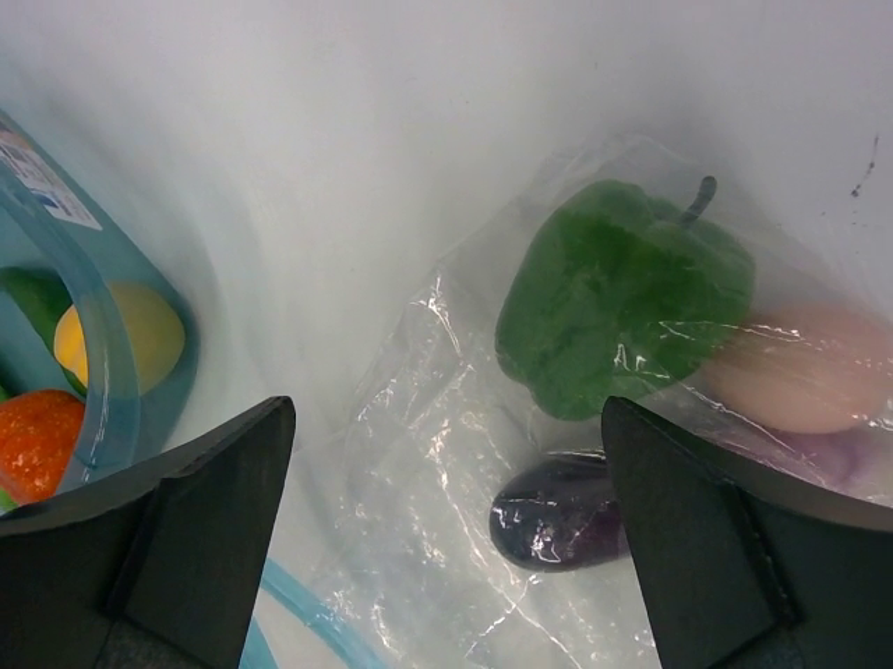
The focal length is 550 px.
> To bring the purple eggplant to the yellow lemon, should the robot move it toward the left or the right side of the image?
left
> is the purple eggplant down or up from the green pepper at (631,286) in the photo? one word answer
down
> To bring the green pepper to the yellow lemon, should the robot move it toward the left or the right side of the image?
left
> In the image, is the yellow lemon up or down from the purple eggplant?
up
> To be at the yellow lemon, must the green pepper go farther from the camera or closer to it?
farther
